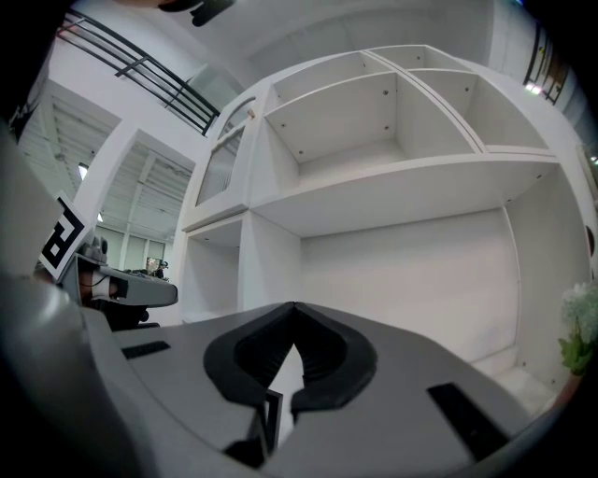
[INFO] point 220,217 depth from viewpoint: 29 cm
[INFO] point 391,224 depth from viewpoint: 35 cm
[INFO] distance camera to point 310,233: 42 cm
